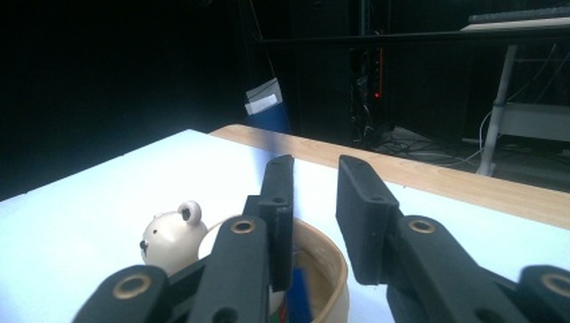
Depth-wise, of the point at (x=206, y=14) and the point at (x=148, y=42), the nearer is the point at (x=148, y=42).
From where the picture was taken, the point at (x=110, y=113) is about 932 mm away.
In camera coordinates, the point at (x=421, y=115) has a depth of 1692 mm.
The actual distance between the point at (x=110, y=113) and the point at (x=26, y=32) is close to 277 mm.
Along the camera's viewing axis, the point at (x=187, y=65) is 1130 mm out.
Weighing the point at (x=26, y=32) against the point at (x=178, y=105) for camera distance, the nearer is the point at (x=26, y=32).
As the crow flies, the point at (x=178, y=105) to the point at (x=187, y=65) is 161 mm.
